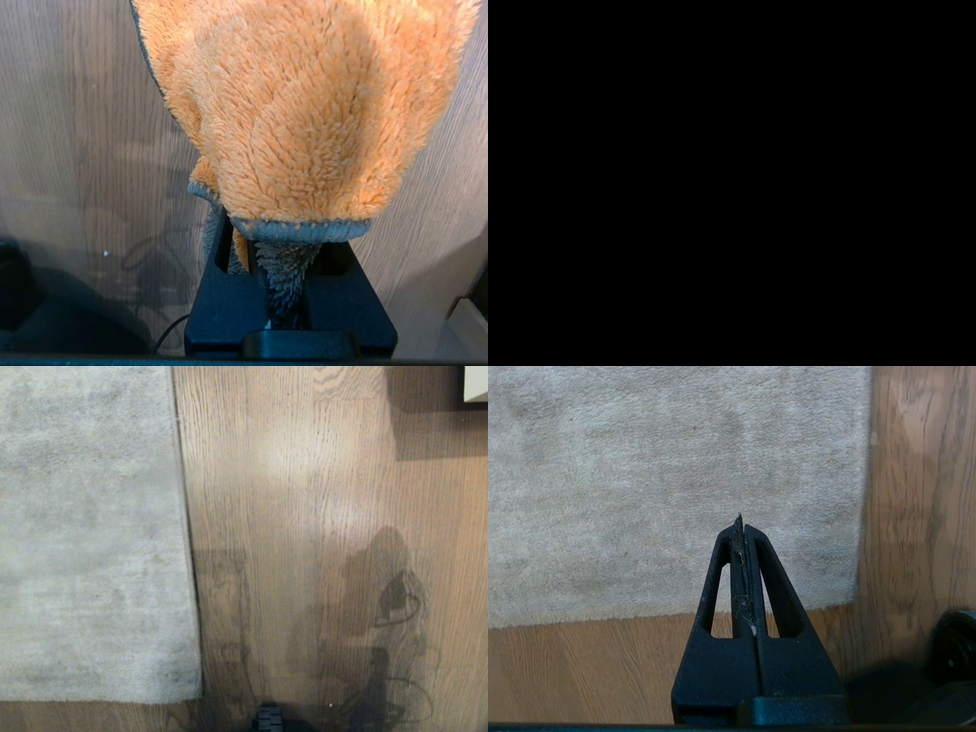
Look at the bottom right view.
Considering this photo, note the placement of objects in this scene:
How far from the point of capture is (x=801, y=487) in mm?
451

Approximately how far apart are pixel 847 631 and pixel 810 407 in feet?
1.145

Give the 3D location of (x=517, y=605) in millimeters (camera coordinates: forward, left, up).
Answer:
(526, 361, -96)

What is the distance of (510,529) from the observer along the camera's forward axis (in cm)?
47.7

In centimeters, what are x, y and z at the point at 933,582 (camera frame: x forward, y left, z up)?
(51.1, -30.5, -5.0)

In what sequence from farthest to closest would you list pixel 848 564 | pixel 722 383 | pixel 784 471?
pixel 848 564
pixel 784 471
pixel 722 383

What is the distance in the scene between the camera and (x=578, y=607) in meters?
0.519

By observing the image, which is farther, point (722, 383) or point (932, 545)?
point (932, 545)

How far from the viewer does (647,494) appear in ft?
1.490

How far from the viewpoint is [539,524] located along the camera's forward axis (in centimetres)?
47.2

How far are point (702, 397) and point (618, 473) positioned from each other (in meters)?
0.150

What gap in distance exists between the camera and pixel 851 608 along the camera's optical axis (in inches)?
20.81

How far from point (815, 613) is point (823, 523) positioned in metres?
0.154

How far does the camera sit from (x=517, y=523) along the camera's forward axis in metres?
0.473

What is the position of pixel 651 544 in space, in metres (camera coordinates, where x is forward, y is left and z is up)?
(0.479, 0.121, 0.006)

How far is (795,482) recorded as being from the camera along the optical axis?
1.472 ft

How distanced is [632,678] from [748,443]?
449 mm

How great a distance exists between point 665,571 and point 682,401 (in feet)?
0.781

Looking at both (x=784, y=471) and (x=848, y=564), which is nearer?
(x=784, y=471)

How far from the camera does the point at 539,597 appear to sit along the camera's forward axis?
0.516m

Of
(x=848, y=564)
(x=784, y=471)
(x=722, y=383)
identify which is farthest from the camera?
(x=848, y=564)

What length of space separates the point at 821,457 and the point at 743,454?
103 mm

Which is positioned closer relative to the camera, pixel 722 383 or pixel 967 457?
pixel 722 383
